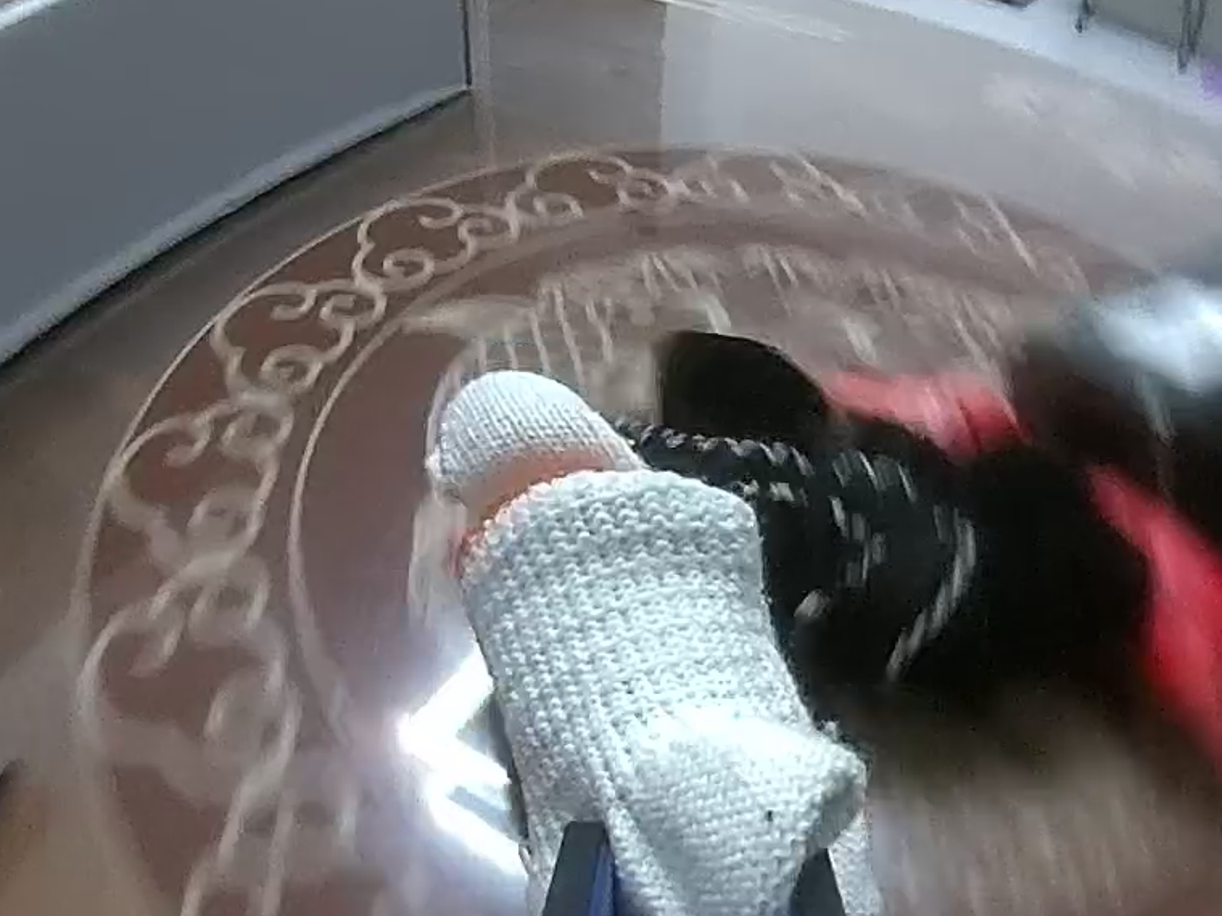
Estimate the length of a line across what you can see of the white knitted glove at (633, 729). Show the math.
Actual size ≈ 3.8 cm
Endpoints: (513, 760), (796, 689)
Apparent size = sqrt((796 - 513)^2 + (760 - 689)^2) = 292 px
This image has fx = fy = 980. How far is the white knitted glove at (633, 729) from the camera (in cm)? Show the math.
Depth = focal length * actual size / apparent size = 980 * 3.8 / 292 = 12.8 cm
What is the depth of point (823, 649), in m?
0.17
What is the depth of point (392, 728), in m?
0.18
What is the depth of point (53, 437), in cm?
23.0
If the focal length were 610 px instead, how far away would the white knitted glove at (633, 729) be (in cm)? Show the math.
Depth = focal length * actual size / apparent size = 610 * 3.8 / 292 = 7.9 cm
